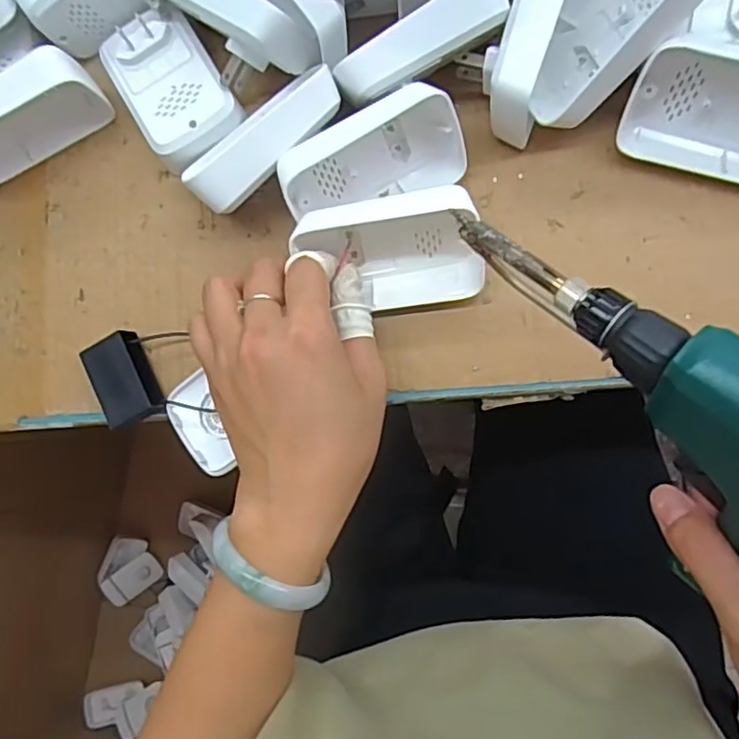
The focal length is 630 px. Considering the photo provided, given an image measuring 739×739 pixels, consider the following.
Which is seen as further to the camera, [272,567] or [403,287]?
[403,287]

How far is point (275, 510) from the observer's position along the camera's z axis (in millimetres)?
286

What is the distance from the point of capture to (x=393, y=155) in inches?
13.70

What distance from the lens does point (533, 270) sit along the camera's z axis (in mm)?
237

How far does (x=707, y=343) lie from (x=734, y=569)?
104 mm

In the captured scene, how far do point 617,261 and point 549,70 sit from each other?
0.365 feet

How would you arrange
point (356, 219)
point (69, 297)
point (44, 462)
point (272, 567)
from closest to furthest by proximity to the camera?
point (272, 567), point (356, 219), point (69, 297), point (44, 462)

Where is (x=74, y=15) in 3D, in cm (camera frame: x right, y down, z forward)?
(-16.7, -20.0, 35.8)

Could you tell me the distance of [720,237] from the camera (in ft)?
1.095

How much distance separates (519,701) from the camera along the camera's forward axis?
0.992ft

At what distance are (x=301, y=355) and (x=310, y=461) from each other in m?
0.047

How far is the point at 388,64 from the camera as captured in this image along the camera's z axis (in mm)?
320

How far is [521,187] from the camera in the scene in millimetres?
350

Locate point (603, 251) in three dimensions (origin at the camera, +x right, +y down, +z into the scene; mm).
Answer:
(126, -63, 340)

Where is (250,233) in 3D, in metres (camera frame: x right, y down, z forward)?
(-0.069, -0.079, 0.369)

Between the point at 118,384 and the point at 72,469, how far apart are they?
0.774 metres

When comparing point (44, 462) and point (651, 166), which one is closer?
point (651, 166)

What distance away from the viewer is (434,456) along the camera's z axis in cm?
66.4

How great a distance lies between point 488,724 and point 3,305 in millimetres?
353

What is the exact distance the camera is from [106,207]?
0.380 m

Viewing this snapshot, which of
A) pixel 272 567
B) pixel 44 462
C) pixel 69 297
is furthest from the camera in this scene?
pixel 44 462

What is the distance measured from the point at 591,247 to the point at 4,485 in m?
0.853

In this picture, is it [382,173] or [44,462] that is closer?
[382,173]
